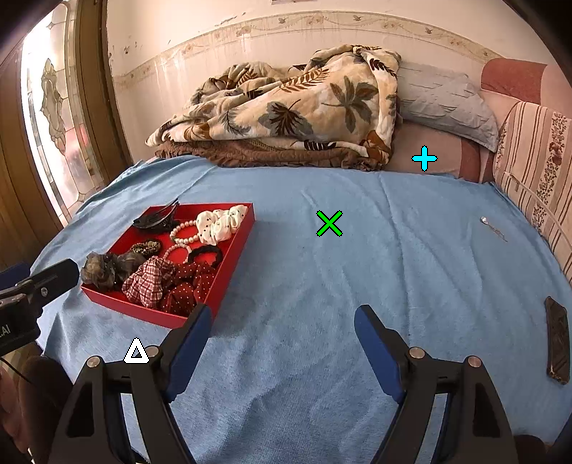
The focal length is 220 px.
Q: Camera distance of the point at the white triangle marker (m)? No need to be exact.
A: 0.19m
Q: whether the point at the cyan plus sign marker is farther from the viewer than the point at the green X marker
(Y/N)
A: Y
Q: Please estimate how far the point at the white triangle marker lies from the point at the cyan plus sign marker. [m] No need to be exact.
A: 0.77m
